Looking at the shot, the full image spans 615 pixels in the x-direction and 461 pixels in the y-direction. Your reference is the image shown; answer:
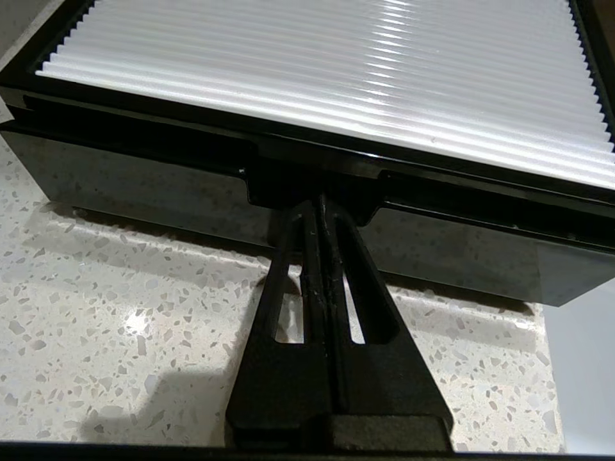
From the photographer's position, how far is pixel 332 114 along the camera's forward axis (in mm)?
137

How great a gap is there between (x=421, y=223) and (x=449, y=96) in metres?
0.05

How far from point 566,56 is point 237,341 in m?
0.17

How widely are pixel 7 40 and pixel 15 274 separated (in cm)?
15.4

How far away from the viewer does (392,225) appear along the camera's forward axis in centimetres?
14.4

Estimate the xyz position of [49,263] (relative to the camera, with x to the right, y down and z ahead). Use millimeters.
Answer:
(-108, 14, 165)

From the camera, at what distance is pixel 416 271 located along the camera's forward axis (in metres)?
0.17

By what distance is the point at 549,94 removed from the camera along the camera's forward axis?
158mm

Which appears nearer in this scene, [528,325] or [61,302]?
[61,302]

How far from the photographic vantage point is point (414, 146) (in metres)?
0.13

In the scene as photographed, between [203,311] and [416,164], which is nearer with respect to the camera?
[416,164]

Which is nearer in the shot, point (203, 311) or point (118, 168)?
point (118, 168)

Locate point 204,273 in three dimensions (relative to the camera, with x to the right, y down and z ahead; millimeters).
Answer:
(-43, 18, 172)

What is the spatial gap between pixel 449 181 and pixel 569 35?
0.11 metres

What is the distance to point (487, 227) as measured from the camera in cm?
13.7

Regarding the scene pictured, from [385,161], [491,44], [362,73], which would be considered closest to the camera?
[385,161]

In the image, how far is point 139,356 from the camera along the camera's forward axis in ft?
0.49

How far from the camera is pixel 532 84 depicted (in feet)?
0.52

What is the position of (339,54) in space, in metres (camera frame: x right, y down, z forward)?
(0.011, -0.065, 0.155)

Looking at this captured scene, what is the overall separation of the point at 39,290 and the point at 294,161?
0.12 m

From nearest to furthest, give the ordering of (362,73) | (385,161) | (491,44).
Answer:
1. (385,161)
2. (362,73)
3. (491,44)

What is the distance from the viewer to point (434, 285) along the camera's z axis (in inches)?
7.17
